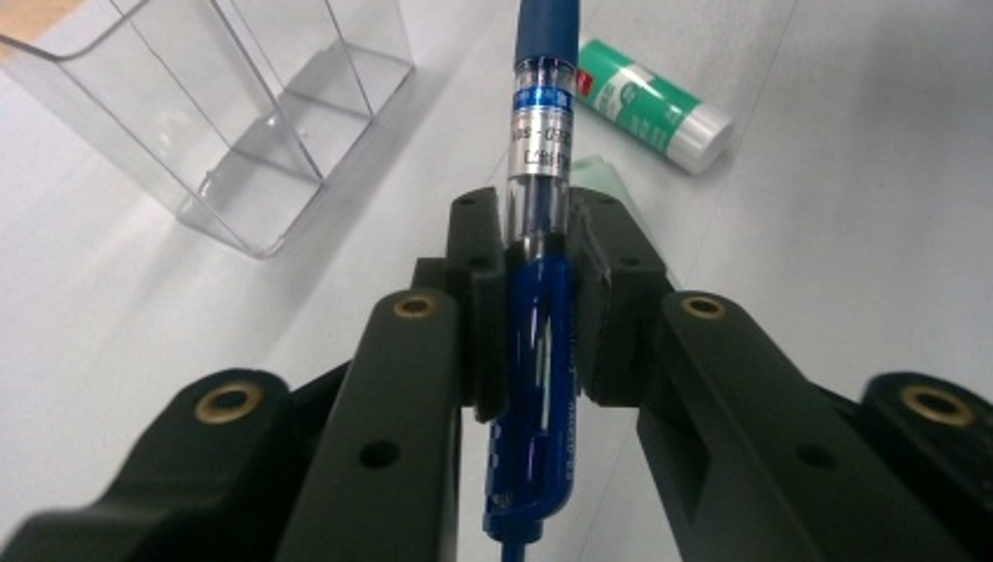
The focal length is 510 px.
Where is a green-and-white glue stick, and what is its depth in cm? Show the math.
Position in the image: (680, 125)
Edge pixels: (630, 131), (660, 79)
Span in pixels = sqrt((660 - 630)^2 + (131 - 79)^2) = 60 px
Physical span: about 2.3 cm
Distance from the camera = focal length * physical span / span in pixels = 510 * 2.3 / 60 = 19.6 cm
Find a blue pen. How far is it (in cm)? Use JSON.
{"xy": [532, 434], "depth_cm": 9.1}
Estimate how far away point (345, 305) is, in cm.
20.1
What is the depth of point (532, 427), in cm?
9.1
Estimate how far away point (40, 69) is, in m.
0.14
